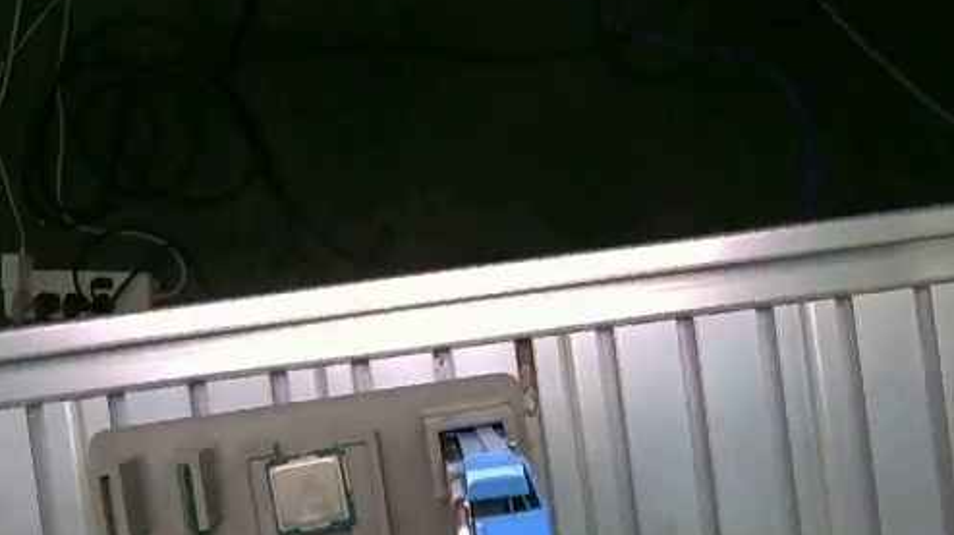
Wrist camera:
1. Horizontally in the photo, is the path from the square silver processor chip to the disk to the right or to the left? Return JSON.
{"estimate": "right"}
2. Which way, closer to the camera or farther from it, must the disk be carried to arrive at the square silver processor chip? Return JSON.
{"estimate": "farther"}
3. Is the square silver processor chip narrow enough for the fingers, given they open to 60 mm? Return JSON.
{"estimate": true}
